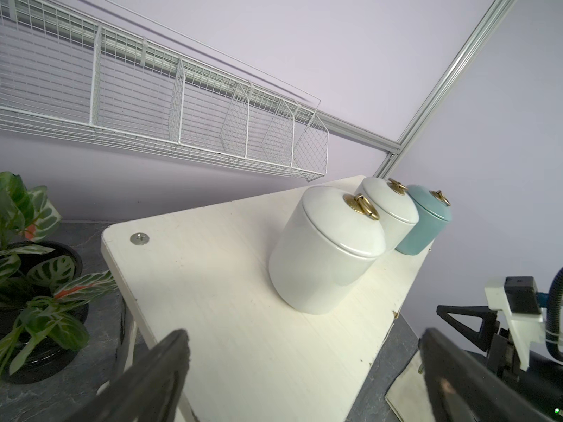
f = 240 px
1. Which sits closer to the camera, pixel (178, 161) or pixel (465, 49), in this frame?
pixel (178, 161)
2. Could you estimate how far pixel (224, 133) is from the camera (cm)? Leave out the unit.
57.0
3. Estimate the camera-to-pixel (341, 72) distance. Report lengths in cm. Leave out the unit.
58.0
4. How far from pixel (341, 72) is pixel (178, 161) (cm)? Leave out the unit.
45.0
